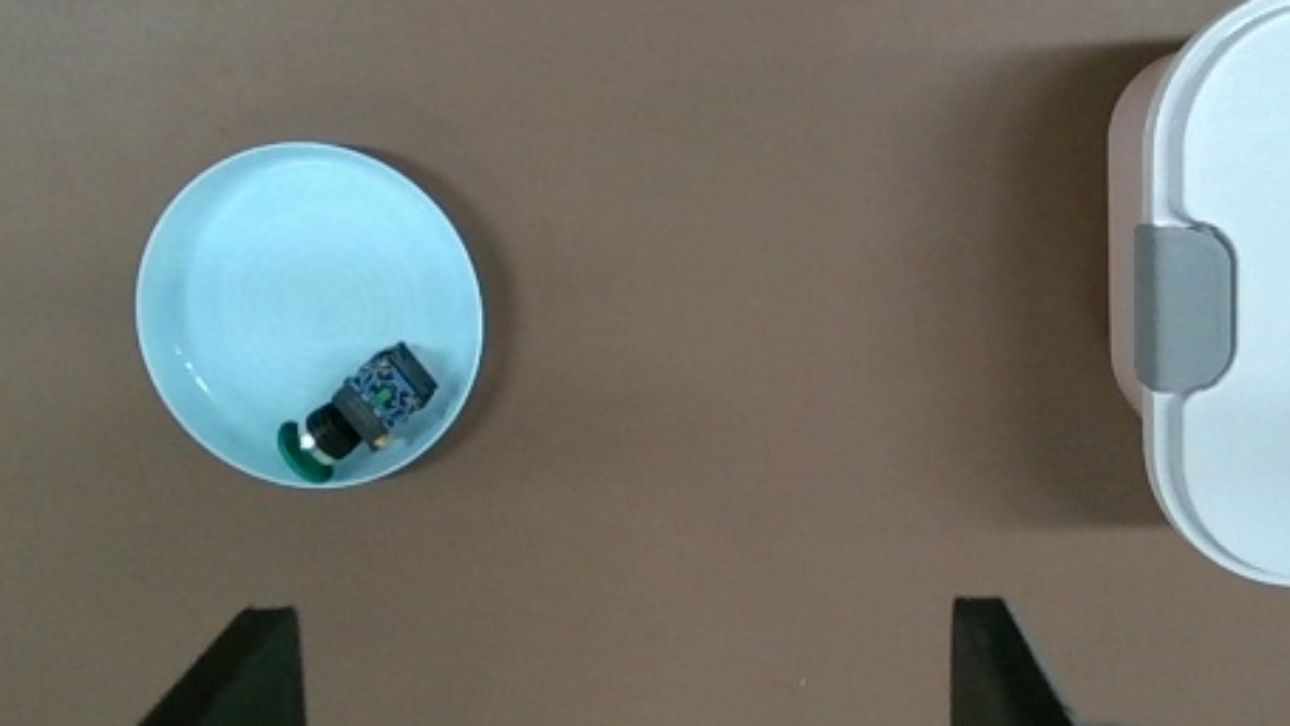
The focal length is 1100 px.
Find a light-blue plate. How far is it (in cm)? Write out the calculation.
Location: (301, 256)
Endpoints: (190, 434), (427, 197)
Span in the image = sqrt((427 - 190)^2 + (434 - 197)^2) = 335 px
Actual span: about 18.3 cm
Distance from the camera = focal length * actual span / span in the image = 1100 * 18.3 / 335 = 60.1 cm
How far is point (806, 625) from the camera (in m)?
0.601
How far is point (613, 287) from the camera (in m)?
0.580
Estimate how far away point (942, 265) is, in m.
0.570
